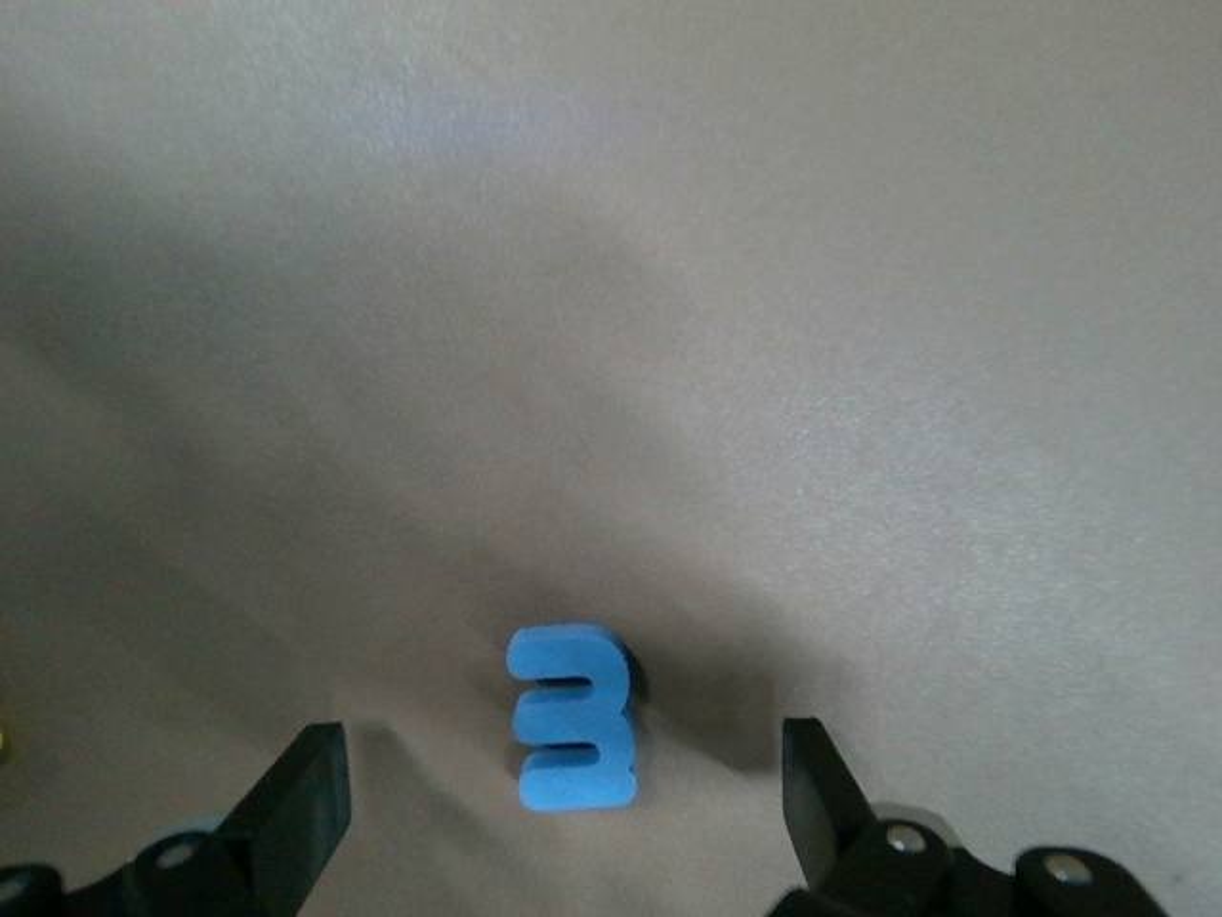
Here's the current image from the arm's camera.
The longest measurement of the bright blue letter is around 38 mm.
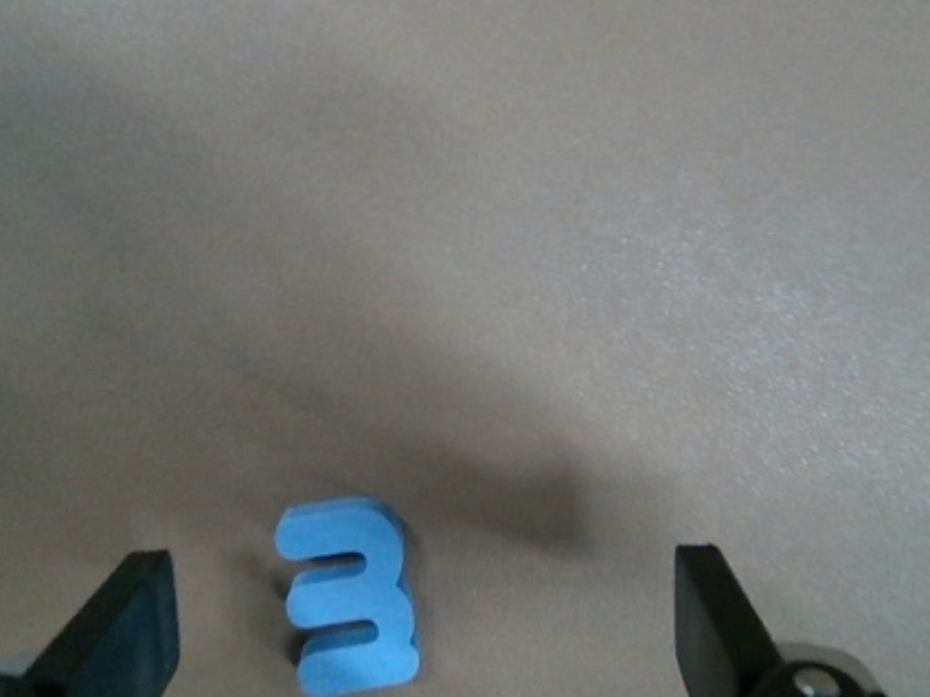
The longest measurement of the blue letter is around 38 mm.
